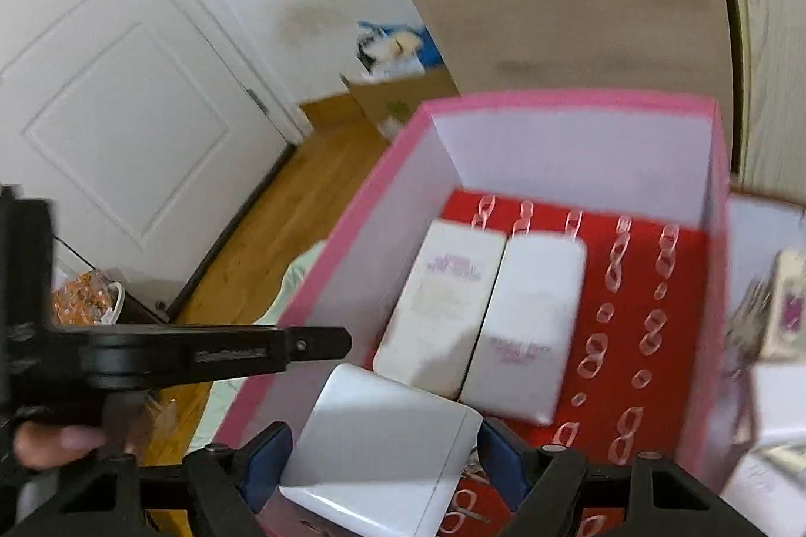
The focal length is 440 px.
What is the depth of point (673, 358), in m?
0.214
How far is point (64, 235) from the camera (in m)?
0.943
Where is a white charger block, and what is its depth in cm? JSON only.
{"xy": [380, 455], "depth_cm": 12.5}
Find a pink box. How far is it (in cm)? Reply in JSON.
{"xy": [628, 152], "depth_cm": 23.1}
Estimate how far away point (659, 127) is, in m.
0.202
